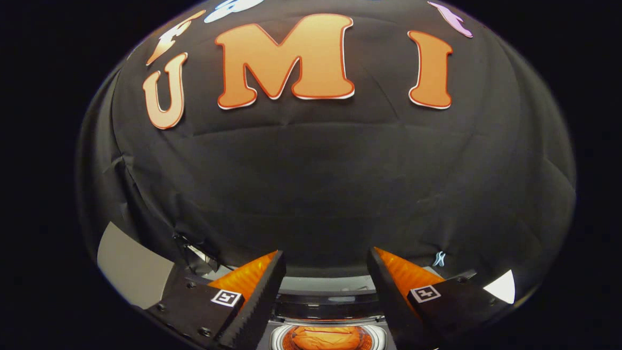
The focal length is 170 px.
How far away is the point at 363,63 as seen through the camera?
1.093 ft

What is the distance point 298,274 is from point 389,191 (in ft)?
2.39

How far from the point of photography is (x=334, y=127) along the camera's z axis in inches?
17.22

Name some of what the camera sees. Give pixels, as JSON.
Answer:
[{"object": "pale flat panel", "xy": [131, 266]}, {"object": "orange garment", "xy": [327, 339]}, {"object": "washing machine", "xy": [328, 306]}]

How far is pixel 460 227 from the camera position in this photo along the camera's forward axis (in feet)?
2.09

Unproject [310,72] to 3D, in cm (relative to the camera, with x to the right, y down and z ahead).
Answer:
(-0.9, -29.3, 35.5)

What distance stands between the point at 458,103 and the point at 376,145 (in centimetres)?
35.9

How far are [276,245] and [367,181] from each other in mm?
528

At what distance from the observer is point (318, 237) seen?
66.9cm

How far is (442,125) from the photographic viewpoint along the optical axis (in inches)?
15.95

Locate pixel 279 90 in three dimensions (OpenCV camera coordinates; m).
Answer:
(-0.083, -0.245, 0.381)

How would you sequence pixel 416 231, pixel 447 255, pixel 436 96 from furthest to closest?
1. pixel 447 255
2. pixel 416 231
3. pixel 436 96

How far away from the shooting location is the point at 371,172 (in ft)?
1.66

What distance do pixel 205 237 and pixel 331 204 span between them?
772 mm

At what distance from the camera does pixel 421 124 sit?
1.356 feet

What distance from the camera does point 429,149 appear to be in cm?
45.3

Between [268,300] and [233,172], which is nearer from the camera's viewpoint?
[268,300]

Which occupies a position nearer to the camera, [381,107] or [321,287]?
[381,107]
